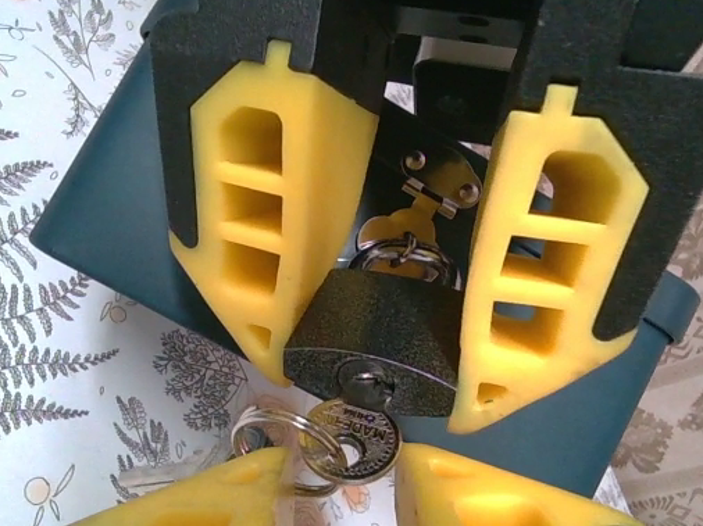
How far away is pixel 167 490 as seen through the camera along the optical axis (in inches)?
2.91

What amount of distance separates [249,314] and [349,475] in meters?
0.036

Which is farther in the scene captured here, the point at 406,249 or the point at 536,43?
the point at 406,249

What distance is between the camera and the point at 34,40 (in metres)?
0.256

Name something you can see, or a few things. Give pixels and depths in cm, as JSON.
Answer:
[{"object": "small dark-grey metal padlock", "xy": [377, 336], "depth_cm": 9.6}, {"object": "shut dark blue painted box", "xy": [111, 203], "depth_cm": 12.5}, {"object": "thin silvery key", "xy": [359, 443], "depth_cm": 10.2}]

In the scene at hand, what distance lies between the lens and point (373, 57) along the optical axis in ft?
0.334

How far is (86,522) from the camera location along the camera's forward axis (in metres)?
0.066

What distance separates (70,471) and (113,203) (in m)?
0.113

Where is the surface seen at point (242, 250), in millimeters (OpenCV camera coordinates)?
(-19, -2, 96)

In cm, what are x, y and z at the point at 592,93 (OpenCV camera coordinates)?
(2.9, -2.1, 6.6)

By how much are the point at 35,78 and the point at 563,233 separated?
259 millimetres

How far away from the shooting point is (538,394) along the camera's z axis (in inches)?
3.59

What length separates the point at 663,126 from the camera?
66 millimetres

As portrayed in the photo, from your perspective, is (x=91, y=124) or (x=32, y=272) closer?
(x=32, y=272)

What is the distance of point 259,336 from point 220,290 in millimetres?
12

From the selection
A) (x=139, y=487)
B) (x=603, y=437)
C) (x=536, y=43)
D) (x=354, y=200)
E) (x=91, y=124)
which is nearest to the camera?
(x=536, y=43)

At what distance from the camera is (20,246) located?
0.680 ft

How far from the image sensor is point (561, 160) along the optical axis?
2.93 inches
